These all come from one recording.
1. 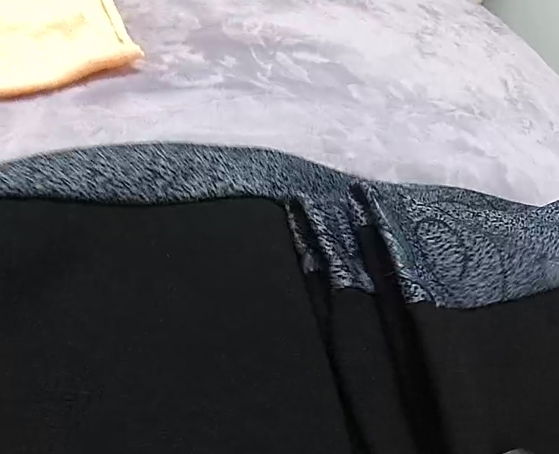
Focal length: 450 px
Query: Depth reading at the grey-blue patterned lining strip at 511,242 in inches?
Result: 8.7 inches
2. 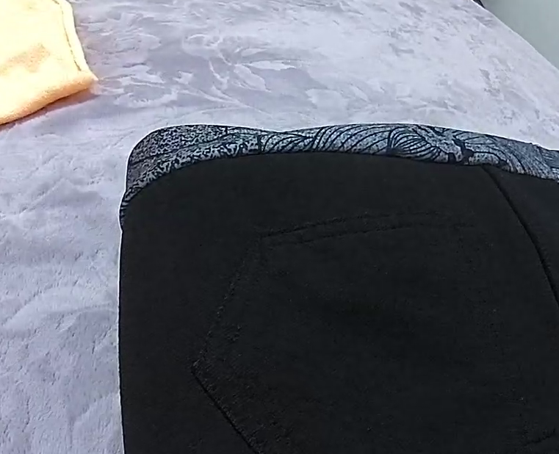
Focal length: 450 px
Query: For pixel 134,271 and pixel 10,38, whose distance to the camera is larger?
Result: pixel 10,38
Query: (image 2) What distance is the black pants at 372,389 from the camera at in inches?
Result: 5.0 inches
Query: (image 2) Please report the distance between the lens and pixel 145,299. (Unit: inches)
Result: 5.4 inches
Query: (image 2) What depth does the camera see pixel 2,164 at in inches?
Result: 9.1 inches
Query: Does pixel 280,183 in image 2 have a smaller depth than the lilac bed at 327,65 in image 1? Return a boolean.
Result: true
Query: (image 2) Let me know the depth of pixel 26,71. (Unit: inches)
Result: 11.2 inches
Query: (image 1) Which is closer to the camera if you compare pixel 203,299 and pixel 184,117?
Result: pixel 203,299
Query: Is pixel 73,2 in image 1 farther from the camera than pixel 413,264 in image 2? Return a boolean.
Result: true
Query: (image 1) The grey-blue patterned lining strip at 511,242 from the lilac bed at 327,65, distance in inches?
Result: 7.9 inches
